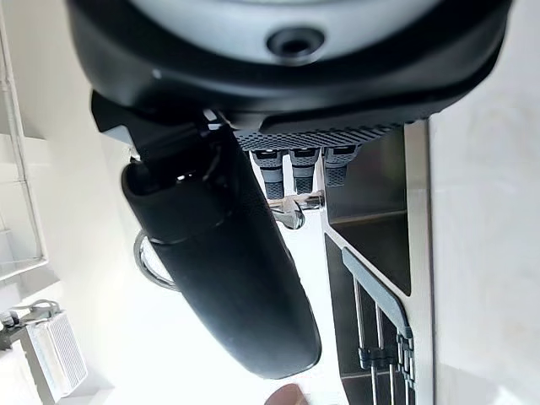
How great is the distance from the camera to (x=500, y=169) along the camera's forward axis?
109mm

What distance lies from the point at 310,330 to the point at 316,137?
0.060 metres

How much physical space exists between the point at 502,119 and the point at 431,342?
0.158m

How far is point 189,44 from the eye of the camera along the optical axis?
42 mm

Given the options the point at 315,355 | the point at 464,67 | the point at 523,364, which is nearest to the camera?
the point at 464,67

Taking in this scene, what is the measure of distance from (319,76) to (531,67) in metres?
0.098

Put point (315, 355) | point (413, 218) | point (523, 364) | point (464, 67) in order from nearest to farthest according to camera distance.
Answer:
point (464, 67) → point (315, 355) → point (523, 364) → point (413, 218)

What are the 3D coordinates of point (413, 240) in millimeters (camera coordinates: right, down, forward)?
(109, 22, 194)

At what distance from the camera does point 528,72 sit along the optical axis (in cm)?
9.0

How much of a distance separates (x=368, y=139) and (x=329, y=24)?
4.8cm

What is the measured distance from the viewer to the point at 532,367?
0.339 ft

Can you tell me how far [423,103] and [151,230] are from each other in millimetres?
66

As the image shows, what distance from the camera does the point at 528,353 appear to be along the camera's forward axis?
0.344 ft

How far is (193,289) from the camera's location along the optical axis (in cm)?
6.6

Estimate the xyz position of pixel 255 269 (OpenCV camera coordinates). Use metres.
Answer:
(-0.004, 0.014, 0.064)

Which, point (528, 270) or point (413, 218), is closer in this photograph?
point (528, 270)

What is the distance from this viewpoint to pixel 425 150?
0.548 ft

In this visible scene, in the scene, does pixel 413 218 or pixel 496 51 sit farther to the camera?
pixel 413 218

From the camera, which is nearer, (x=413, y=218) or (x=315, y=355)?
(x=315, y=355)

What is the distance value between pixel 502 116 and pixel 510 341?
0.328 feet

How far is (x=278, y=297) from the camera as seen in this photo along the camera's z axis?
0.221 feet

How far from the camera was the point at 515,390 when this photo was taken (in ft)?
0.372

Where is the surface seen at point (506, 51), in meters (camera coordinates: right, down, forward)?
(0.093, -0.063, 0.097)
